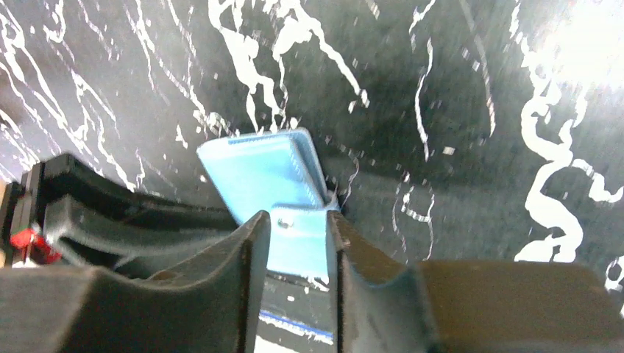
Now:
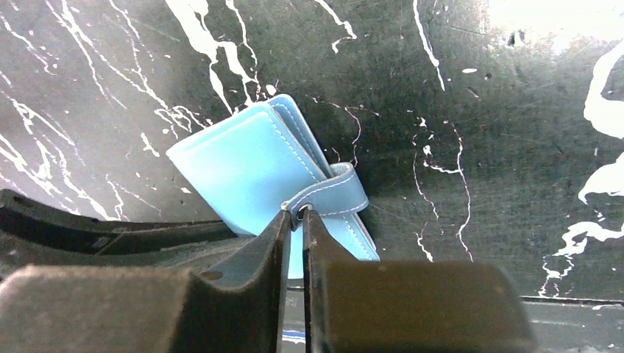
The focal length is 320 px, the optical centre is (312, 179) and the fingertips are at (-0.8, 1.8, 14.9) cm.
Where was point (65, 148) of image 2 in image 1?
[106, 120]
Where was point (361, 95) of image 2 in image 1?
[364, 146]
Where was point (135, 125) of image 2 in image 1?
[173, 119]
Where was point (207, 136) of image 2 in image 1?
[235, 149]
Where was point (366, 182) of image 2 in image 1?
[354, 209]
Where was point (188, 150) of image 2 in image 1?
[217, 156]
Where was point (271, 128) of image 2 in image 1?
[287, 157]
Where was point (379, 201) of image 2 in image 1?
[362, 225]
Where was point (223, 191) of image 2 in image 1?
[241, 197]
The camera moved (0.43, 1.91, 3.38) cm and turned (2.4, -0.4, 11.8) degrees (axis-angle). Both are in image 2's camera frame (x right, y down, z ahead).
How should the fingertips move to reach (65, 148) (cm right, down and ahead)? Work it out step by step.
Same point in image 1: (106, 120)
Lens distortion: small
Without the rotation = (106, 120) rotated by (-2.4, 0.4, -11.8) degrees = (104, 177)
Shift in x = 104 − 65 = 39 px
Pixels from centre = 104 − 312 = -208 px
Depth = (focal length × move right − pixels from centre × move ahead) / shift = (320 × 0.43 − (-208) × 3.38) / 39 = (137.6 − (-703.04)) / 39 = 840.64 / 39 = 21.6 cm
Right of the camera ≈ -16.9 cm
Down from the camera ≈ -2.1 cm
From the fingertips = (right, down, depth) − fingertips = (-16.9, -2.1, 21.6) − (-0.8, 1.8, 14.9) = (-16.1, -3.9, 6.7) cm
Would the fingertips close on that exact spot? no
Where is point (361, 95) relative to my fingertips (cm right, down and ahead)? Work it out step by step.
Same point in image 1: (364, 146)
Lens distortion: small
Without the rotation = (364, 146) rotated by (-2.4, 0.4, -11.8) degrees = (360, 149)
Shift in y = 149 − 95 = 54 px
Pixels from centre = 149 − 179 = -30 px
Depth = (focal length × move down − pixels from centre × move ahead) / shift = (320 × 1.91 − (-30) × 3.38) / 54 = (611.2 − (-101.4)) / 54 = 712.6 / 54 = 13.2 cm
Right of the camera = (x − centre x) × depth / focal length = (361 − 312) × 13.2 / 320 = 2.0 cm
Down from the camera = (y − centre y) × depth / focal length = (95 − 179) × 13.2 / 320 = -3.5 cm
From the fingertips = (right, down, depth) − fingertips = (2.0, -3.5, 13.2) − (-0.8, 1.8, 14.9) = (2.8, -5.3, -1.7) cm
Would the fingertips close on that exact spot? no
